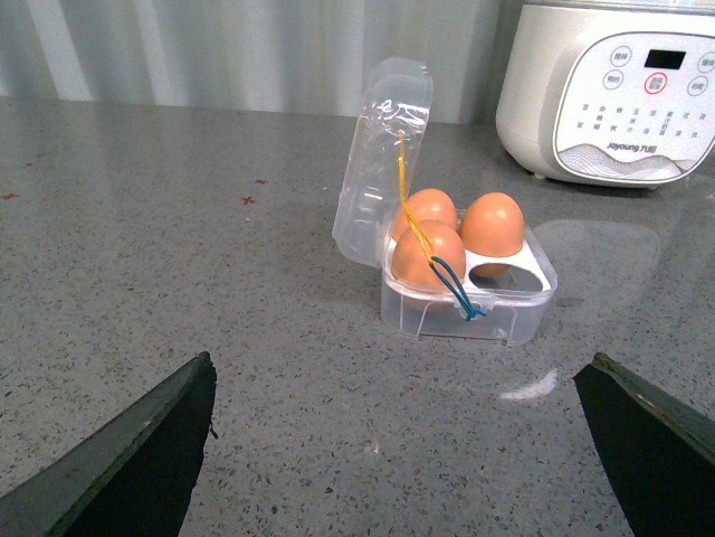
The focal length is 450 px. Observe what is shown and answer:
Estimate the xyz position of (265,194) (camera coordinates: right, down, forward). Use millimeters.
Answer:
(-86, -76, 418)

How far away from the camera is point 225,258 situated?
31.5 centimetres

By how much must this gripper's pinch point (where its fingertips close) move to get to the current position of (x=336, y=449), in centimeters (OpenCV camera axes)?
(-1.7, 5.3, 8.9)

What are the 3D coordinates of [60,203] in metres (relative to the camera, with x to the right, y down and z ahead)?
(-0.255, -0.062, 0.380)

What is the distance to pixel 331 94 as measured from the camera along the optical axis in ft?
2.23

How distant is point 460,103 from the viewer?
2.237 feet

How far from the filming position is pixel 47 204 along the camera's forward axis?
377 mm

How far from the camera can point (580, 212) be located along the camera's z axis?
1.379 ft

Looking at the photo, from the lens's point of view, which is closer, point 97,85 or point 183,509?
point 183,509

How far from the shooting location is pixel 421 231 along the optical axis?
231mm

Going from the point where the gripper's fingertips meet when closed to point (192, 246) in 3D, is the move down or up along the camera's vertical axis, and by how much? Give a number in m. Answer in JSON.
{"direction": "up", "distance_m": 0.043}

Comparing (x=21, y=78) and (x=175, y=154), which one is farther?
(x=21, y=78)

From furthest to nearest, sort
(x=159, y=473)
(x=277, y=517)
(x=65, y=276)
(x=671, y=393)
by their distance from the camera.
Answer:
(x=65, y=276)
(x=671, y=393)
(x=277, y=517)
(x=159, y=473)

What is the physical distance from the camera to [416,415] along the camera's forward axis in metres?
0.21

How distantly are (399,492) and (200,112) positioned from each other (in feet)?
2.13

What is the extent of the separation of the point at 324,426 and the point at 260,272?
0.14 m

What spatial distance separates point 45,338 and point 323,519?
0.595 feet

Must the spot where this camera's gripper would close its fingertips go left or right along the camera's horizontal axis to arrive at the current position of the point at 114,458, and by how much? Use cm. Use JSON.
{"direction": "left", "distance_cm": 4.6}

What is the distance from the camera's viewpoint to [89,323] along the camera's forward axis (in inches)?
9.86

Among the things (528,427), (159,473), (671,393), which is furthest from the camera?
(671,393)

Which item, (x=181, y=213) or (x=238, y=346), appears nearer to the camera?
(x=238, y=346)

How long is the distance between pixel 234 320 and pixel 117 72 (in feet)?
2.00

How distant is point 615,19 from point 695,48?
0.234 feet

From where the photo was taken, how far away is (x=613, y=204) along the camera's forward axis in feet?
1.44

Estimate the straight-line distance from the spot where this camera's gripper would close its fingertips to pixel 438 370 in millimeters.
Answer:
139

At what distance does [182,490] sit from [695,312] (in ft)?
1.07

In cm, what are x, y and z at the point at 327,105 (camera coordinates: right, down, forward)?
(-4.5, -26.3, 69.0)
